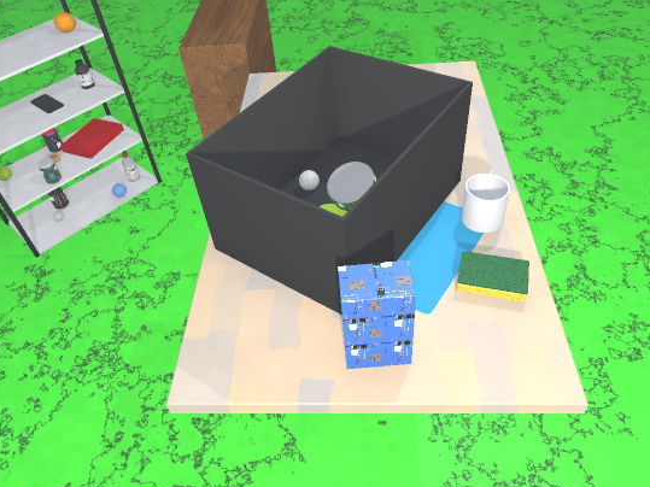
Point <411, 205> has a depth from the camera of 0.929 m.
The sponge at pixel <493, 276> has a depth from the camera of 0.898 m.
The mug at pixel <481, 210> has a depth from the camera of 0.967 m.
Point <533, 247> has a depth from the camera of 0.971 m.
